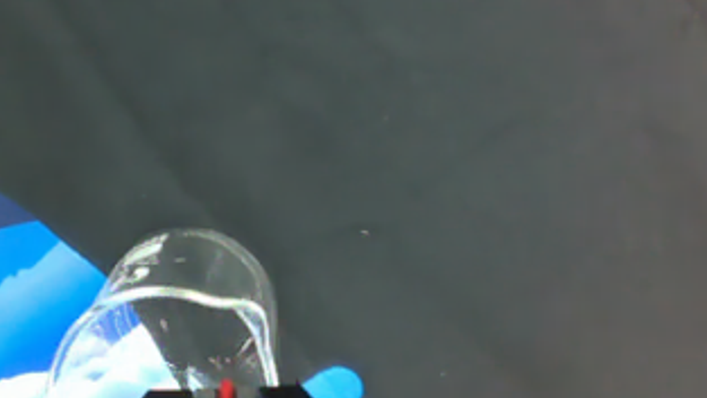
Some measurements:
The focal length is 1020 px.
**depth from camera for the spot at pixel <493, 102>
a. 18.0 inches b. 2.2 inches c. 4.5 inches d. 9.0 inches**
a

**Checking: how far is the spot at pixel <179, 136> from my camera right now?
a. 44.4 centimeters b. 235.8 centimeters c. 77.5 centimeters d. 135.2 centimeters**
a

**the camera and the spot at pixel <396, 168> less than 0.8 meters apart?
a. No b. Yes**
b

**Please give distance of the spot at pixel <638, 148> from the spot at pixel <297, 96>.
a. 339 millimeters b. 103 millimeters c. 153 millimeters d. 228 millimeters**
c

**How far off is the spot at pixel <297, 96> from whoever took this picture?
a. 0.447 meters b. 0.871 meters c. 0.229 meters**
a

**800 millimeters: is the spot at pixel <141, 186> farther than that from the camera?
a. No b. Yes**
a

